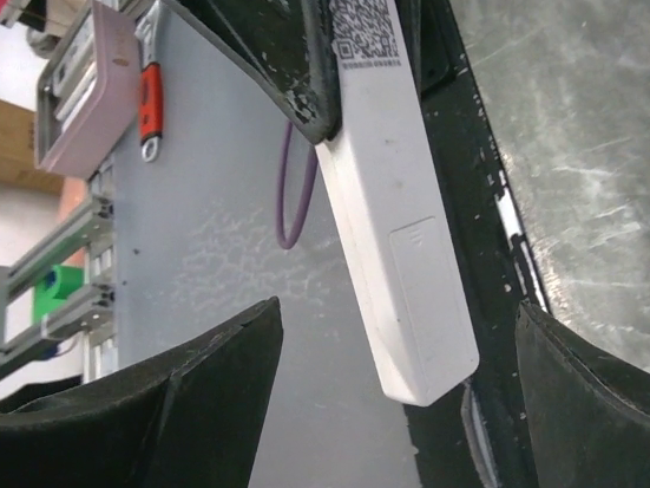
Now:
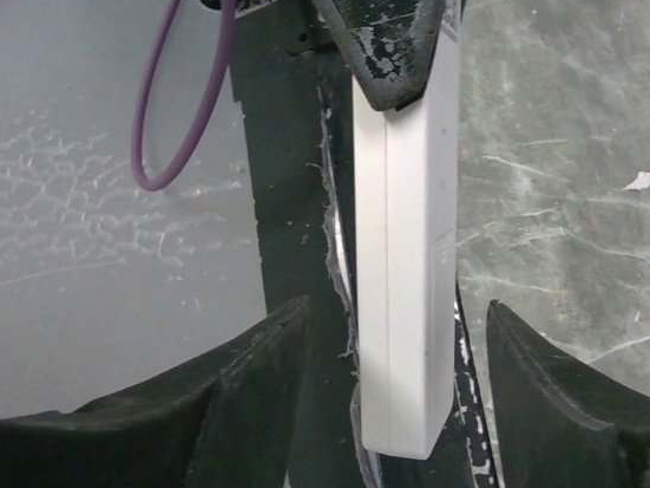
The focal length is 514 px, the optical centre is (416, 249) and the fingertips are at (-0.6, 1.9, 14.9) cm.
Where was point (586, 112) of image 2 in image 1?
[647, 106]
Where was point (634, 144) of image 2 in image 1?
out of view
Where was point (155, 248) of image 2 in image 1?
[302, 293]
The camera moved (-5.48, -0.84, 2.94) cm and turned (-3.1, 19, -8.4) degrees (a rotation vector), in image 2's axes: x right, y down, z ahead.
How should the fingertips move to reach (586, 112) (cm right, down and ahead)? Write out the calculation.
Same point in image 1: (647, 106)
Lens distortion: small
With the camera's turn undone = (647, 106) rotated by (3.1, -19, 8.4) degrees = (483, 111)
Shift in x = 483 - 586 = -103 px
Pixels from centre = 483 - 416 = 67 px
Depth = (focal length × move right - pixels from centre × move ahead) / shift = (514 × (-5.48) - 67 × 2.94) / (-103) = (-2816.72 - 196.98) / (-103) = -3013.7 / (-103) = 29.3 cm
Right of the camera = (x - centre x) × depth / focal length = (586 - 416) × 29.3 / 514 = 9.7 cm
Down from the camera = (y - centre y) × depth / focal length = (112 - 249) × 29.3 / 514 = -7.8 cm
From the fingertips = (right, down, depth) - fingertips = (9.7, -7.8, 29.3) - (-0.6, 1.9, 14.9) = (10.3, -9.7, 14.4) cm
Between the fingers? no
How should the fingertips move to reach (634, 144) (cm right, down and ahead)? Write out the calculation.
Same point in image 1: out of view, so can't triangulate
Estimated depth ≈ 28.5 cm
Right of the camera = (x - centre x) × depth / focal length = (634 - 416) × 28.5 / 514 = 12.1 cm
Down from the camera = (y - centre y) × depth / focal length = (144 - 249) × 28.5 / 514 = -5.8 cm
From the fingertips = (right, down, depth) - fingertips = (12.1, -5.8, 28.5) - (-0.6, 1.9, 14.9) = (12.7, -7.7, 13.6) cm
Between the fingers? no
